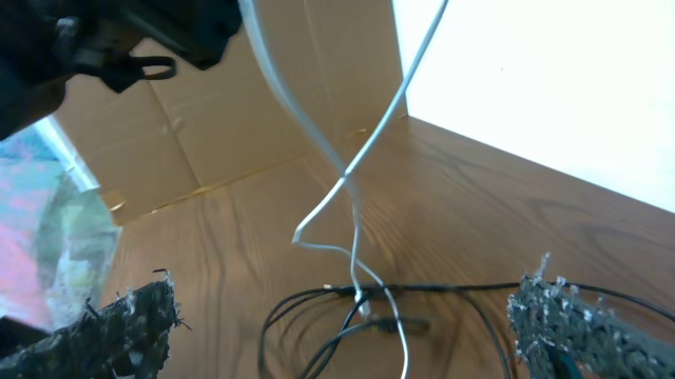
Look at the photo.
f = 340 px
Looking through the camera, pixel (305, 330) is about 43 centimeters away.
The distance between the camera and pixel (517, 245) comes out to 47 centimeters.
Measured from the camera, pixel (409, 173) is 70 centimeters away.
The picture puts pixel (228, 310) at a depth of 49 centimeters.
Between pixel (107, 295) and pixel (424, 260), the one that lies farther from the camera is pixel (107, 295).
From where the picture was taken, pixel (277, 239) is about 62 centimeters away.
